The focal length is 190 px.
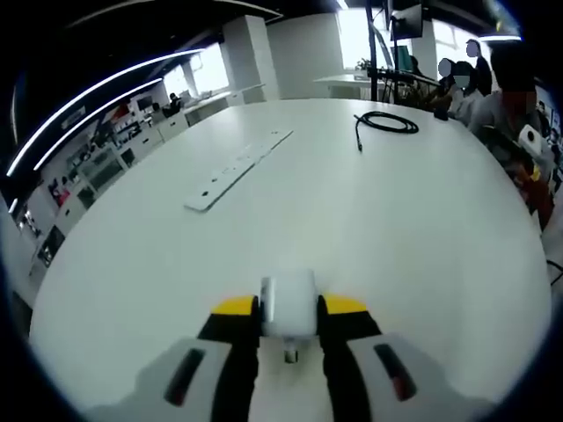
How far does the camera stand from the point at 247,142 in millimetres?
405

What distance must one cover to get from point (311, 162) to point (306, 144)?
7.2cm

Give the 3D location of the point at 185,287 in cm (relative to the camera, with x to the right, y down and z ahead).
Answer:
(-10.1, 7.9, 15.8)

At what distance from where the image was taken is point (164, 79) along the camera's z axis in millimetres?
4140

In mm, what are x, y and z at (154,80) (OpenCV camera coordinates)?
(-4320, -4295, 3819)

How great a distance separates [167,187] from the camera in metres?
0.33

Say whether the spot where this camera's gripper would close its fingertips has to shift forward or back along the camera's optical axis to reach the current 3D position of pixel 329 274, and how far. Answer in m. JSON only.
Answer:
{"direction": "forward", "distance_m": 0.024}

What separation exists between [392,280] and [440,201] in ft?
0.46

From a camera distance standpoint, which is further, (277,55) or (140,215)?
(277,55)

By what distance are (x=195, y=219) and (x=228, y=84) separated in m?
5.34

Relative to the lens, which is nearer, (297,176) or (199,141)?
(297,176)

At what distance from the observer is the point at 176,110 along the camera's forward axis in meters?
2.41

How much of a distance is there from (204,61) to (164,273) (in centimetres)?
609.0

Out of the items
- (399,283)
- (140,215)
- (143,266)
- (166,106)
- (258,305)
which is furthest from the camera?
(166,106)

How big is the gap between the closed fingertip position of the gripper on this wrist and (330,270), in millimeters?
50

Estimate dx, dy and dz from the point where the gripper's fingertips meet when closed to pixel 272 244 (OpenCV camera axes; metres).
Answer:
(-0.010, -0.016, 0.058)

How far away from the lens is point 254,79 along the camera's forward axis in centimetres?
343.7

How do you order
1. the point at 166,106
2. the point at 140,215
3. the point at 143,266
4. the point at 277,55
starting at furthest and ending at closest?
1. the point at 277,55
2. the point at 166,106
3. the point at 140,215
4. the point at 143,266

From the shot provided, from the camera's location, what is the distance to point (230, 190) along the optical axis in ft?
0.88

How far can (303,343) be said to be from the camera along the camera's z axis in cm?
10.9

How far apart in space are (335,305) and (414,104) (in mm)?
2510

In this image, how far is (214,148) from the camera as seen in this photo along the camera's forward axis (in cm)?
42.8

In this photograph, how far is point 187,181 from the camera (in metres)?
0.32

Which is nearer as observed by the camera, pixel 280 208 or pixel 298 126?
pixel 280 208

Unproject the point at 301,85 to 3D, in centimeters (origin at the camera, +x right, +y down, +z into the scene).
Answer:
(44.2, -330.8, 412.7)

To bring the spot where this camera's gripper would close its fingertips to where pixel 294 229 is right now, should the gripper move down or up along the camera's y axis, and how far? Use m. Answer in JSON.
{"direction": "up", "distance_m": 0.030}
